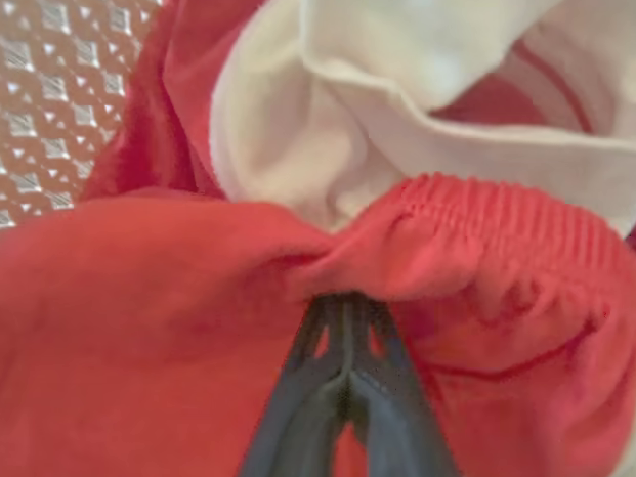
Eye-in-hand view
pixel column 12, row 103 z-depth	118 millimetres
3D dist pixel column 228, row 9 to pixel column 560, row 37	80 millimetres
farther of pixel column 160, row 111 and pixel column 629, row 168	pixel column 160, row 111
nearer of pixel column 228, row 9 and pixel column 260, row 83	pixel column 260, row 83
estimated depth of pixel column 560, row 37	104 millimetres
